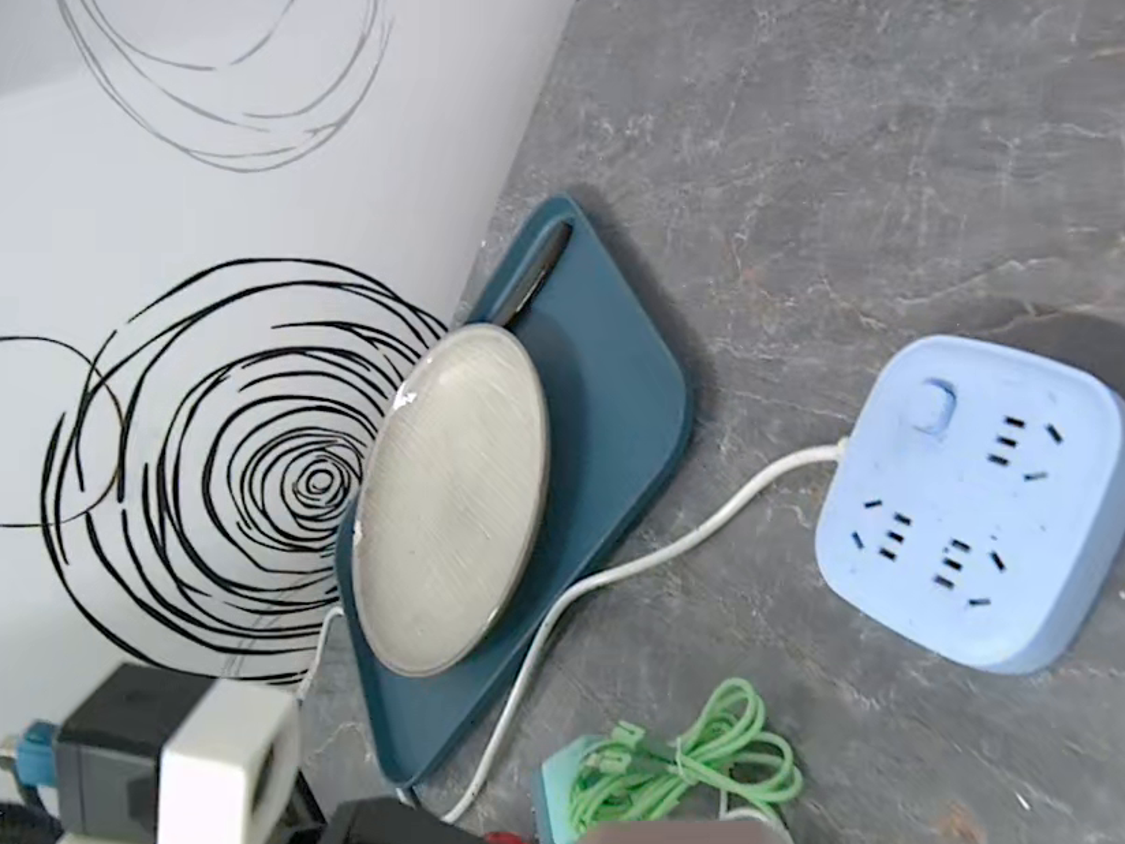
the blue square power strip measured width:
10.0 centimeters
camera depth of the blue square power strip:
30.5 centimeters
